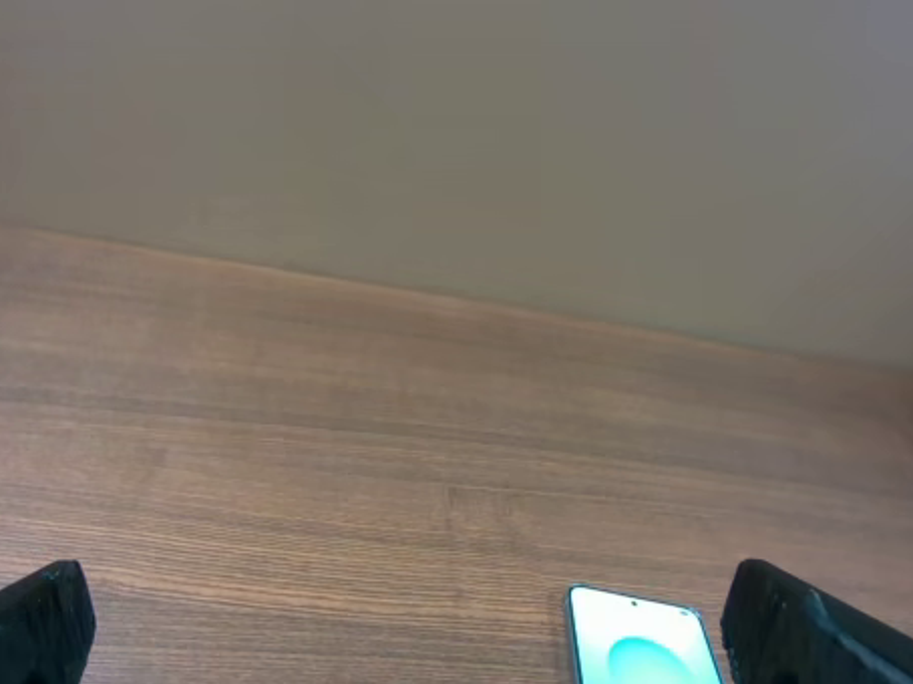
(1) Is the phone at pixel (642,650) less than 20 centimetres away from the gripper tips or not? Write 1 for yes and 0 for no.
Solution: 0
